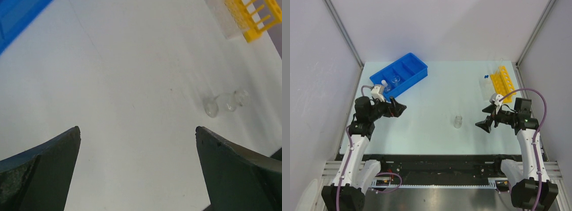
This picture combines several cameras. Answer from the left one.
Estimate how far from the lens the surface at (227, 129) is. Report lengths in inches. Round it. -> ~19 in.
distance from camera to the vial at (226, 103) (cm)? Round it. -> ~42 cm.
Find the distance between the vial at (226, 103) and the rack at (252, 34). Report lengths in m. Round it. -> ~0.36 m.
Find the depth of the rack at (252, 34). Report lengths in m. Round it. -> ~0.64 m.
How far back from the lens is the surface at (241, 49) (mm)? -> ~607 mm.
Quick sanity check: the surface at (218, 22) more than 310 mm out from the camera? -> Yep.
